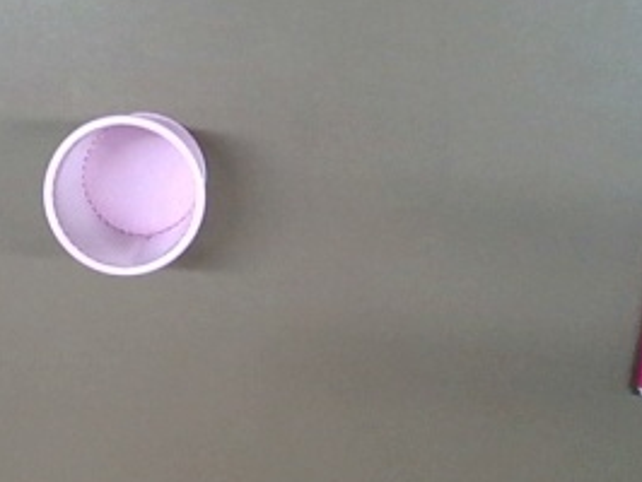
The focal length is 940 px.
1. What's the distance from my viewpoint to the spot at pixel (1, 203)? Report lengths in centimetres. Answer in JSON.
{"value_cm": 60.2}
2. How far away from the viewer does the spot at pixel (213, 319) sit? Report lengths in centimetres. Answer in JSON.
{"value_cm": 62.7}
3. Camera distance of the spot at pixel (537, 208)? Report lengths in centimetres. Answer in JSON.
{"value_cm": 63.1}
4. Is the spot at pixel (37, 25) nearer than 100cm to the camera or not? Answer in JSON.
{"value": true}
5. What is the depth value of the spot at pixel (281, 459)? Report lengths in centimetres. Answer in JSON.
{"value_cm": 64.8}
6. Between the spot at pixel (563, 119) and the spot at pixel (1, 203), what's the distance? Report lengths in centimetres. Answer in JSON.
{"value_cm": 36.6}
